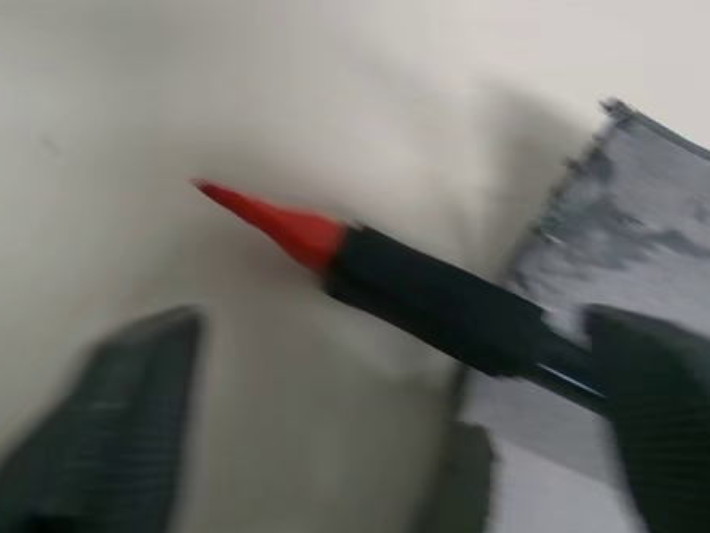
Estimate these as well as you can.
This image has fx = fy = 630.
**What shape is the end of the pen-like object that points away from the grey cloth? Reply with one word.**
Pointed

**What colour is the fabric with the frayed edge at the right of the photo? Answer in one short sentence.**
The fabric is grey.

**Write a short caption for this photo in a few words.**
Pen-like object between dark gripper fingers

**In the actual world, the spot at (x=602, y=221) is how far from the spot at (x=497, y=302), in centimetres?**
2.8

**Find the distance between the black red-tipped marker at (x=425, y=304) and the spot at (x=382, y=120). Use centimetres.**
4.5

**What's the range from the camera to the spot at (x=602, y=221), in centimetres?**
12.9

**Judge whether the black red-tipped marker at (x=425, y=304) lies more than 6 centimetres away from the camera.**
yes

